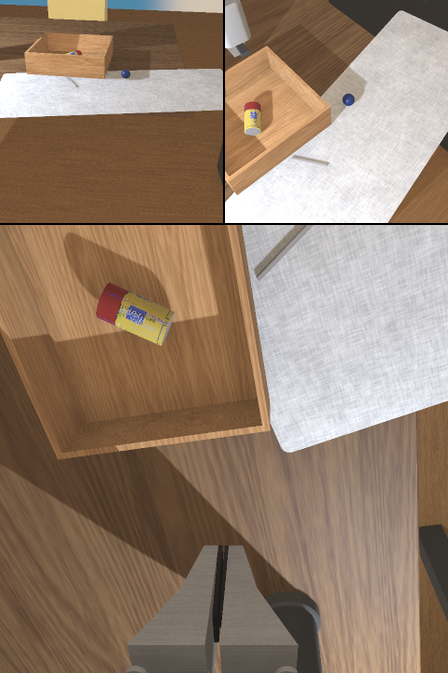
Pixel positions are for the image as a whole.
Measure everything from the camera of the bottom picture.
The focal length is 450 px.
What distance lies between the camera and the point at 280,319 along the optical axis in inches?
16.64

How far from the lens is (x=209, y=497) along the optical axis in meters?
0.54

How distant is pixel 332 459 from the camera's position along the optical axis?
49.6 centimetres

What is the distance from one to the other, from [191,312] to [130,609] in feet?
1.43

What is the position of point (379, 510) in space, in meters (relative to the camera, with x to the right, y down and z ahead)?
(0.184, 0.073, 0.526)

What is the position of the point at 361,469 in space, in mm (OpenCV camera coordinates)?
(155, 23, 499)

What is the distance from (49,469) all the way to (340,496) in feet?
1.11

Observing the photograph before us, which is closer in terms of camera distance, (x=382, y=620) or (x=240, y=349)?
(x=240, y=349)

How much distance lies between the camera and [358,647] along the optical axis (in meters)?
0.66

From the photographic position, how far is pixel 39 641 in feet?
2.30

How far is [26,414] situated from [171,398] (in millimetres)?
161

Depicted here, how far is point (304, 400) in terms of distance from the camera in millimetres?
462

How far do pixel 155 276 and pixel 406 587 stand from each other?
19.28 inches

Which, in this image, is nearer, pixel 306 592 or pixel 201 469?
pixel 201 469

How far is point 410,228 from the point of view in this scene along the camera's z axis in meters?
0.37

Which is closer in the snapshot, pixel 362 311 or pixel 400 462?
pixel 362 311

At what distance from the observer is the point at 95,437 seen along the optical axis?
1.497 feet
